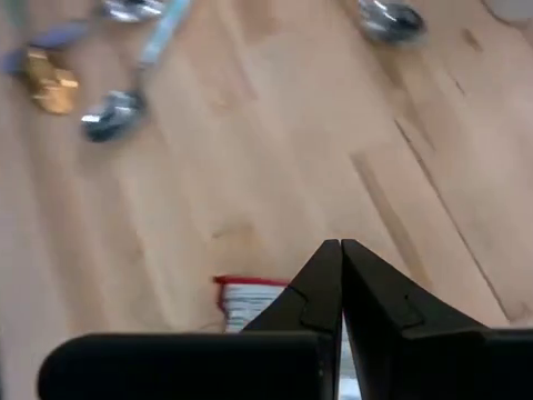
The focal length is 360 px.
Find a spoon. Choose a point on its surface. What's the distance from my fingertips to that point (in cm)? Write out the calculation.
Where the fingertips would meet: pixel (348, 257), depth ~ 10.9 cm
Spoon: pixel (392, 22), depth ~ 27.2 cm
Ahead = object depth - fingertip depth = 27.2 - 10.9 = 16.3 cm
Right of the fingertips ~ 5.0 cm
Down from the fingertips ~ -15.0 cm
Total distance = sqrt(ahead**2 + right**2 + down**2) = sqrt(16.3**2 + 5.0**2 + (-15.0)**2) = 22.7 cm
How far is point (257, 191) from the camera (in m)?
0.281
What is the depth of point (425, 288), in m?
0.249
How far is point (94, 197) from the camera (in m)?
0.300
